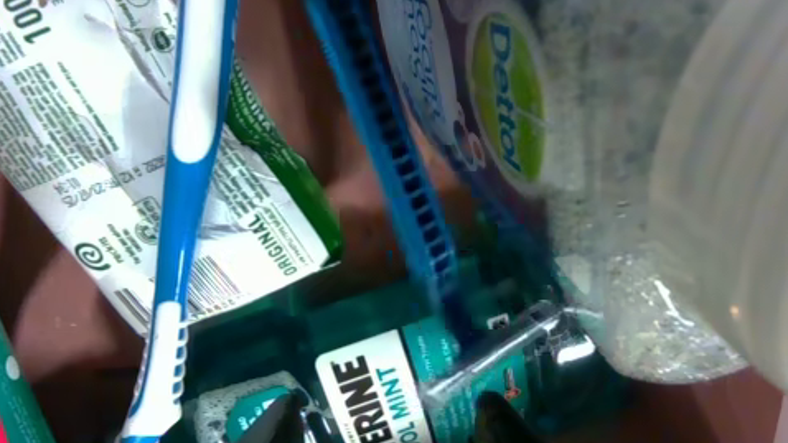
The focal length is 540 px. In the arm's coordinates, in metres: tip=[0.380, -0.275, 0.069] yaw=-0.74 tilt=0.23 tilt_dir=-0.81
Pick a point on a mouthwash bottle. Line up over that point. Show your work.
Mouthwash bottle: at (356, 353)
Going straight down, the gripper lands at: (335, 232)
Error right in the image ≈ 0.002 m
Error up in the image ≈ -0.024 m
Image right, in the arm's axes = (cos(yaw), sin(yaw)) = (cos(-0.74), sin(-0.74)) = (0.738, -0.674)
Image up, in the arm's axes = (-sin(yaw), cos(yaw)) = (0.674, 0.738)
Move = error right · image right + error up · image up = 0.002 · (0.738, -0.674) + (-0.024) · (0.674, 0.738) = (-0.015, -0.019) m
New position = tip + move = (0.380, -0.275) + (-0.015, -0.019) = (0.365, -0.294) m
Distance to move = √((-0.015)² + (-0.019)²) = 0.024 m
Lined up before moving (within 0.02 m)? 0.024 ≥ 0.02, so no
